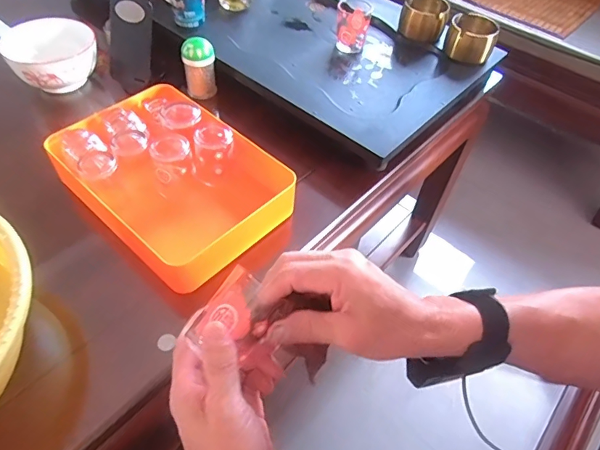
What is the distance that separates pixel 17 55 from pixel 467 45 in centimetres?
69.6

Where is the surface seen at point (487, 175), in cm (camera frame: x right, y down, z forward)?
(57.5, -15.2, 138.7)

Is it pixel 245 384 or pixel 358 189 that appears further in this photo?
pixel 358 189

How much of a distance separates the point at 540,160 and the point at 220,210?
133.2 centimetres

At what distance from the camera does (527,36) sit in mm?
1168

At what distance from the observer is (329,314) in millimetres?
328

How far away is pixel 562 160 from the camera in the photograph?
58.83 inches

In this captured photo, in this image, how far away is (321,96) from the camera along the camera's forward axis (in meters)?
0.658

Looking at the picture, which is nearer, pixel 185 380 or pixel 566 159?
pixel 185 380

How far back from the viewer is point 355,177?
673 mm

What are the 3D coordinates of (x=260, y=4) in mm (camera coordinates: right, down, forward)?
(-75, -422, 869)

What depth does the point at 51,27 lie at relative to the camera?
2.329 ft

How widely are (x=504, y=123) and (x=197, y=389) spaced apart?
1.523m

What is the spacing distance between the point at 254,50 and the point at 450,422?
0.798 meters

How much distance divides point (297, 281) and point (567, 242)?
1197 mm

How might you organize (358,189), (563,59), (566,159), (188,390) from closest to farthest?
1. (188,390)
2. (358,189)
3. (563,59)
4. (566,159)

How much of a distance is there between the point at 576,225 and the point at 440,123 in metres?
0.807

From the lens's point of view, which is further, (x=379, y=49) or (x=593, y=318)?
(x=379, y=49)

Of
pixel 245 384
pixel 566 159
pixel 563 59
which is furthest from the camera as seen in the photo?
pixel 566 159

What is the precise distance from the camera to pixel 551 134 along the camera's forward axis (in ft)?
4.834

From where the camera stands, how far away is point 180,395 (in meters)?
0.322

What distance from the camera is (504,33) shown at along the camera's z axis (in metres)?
1.191

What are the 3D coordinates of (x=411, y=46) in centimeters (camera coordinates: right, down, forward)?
(18.9, -30.3, 76.8)
